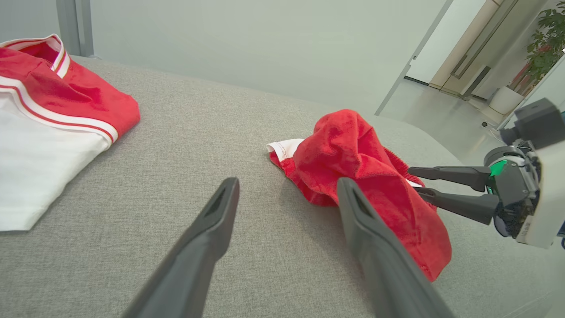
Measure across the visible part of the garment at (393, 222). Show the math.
Actual size ≈ 19.1 cm
Endpoints: (313, 134), (439, 272)
Apparent size = √((439 - 313)² + (272 - 134)²) = 187 px
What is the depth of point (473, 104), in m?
3.378
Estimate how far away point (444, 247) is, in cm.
24.7
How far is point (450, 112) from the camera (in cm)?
268.9
